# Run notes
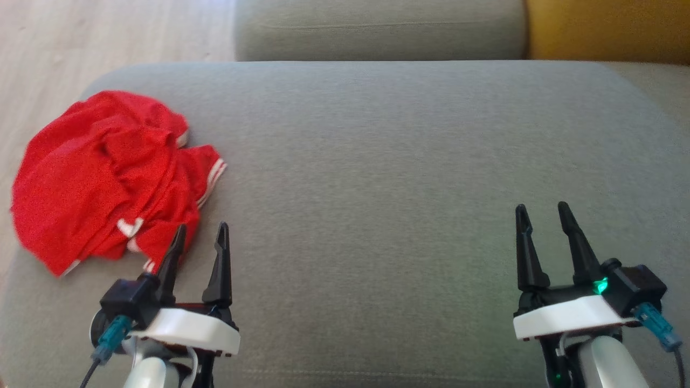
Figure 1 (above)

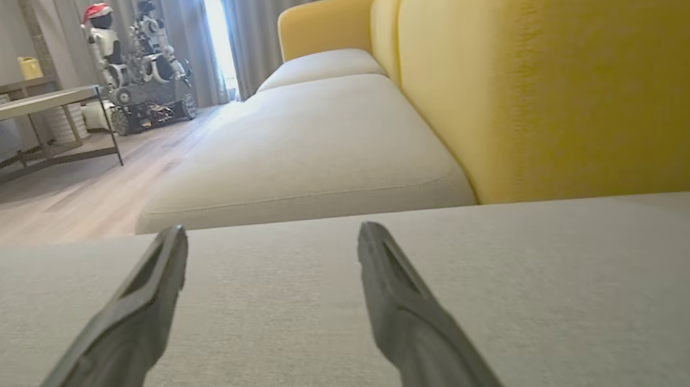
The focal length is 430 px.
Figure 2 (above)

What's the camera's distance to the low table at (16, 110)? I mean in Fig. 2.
1.83 m.
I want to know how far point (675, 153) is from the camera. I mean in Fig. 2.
0.58 m.
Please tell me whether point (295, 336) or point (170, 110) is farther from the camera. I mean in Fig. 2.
Point (170, 110).
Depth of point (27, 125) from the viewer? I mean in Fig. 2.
2.57 m.
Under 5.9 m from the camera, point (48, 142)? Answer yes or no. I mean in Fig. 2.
Yes.
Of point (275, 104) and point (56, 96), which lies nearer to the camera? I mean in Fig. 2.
Point (275, 104).
